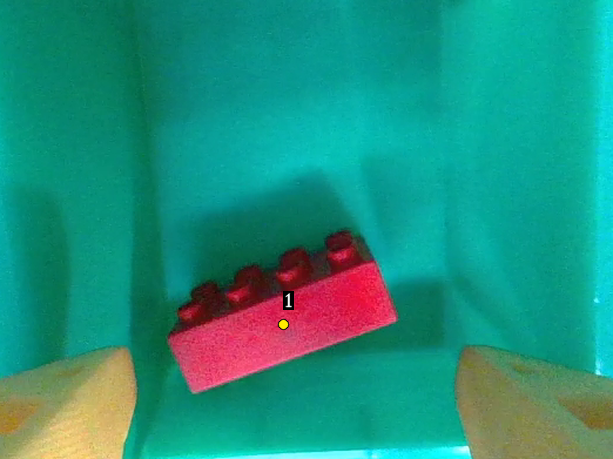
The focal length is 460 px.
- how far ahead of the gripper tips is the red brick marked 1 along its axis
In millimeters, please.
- about 34 millimeters
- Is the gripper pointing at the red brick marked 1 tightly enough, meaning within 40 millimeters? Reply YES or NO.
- YES
